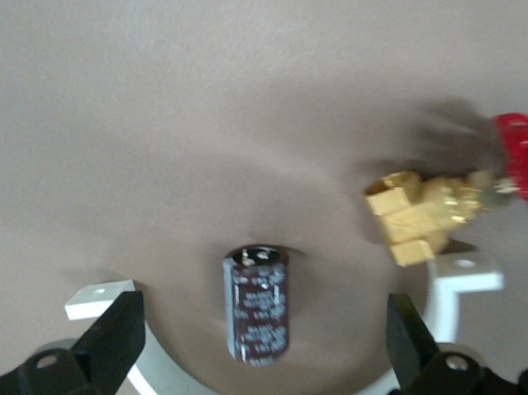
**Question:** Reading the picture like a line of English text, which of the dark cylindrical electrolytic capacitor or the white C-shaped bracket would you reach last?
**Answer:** The dark cylindrical electrolytic capacitor

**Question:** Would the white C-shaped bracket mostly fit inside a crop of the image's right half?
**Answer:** No

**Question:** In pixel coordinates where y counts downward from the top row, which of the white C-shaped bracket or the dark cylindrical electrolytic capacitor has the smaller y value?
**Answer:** The dark cylindrical electrolytic capacitor

